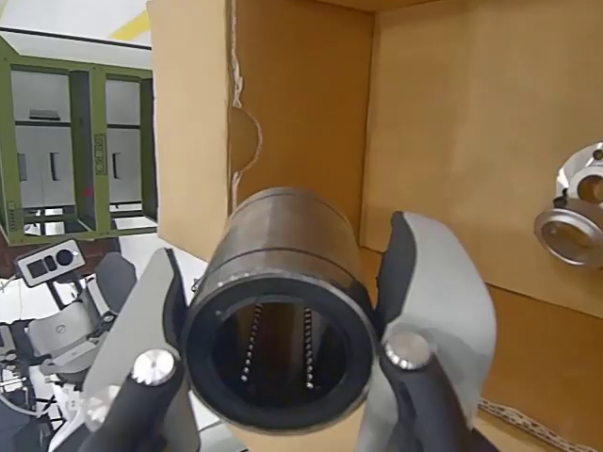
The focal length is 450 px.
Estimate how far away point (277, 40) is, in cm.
34.6
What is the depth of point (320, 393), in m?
0.108
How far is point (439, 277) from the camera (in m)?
0.098
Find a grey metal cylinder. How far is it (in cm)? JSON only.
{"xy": [280, 323], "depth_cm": 12.3}
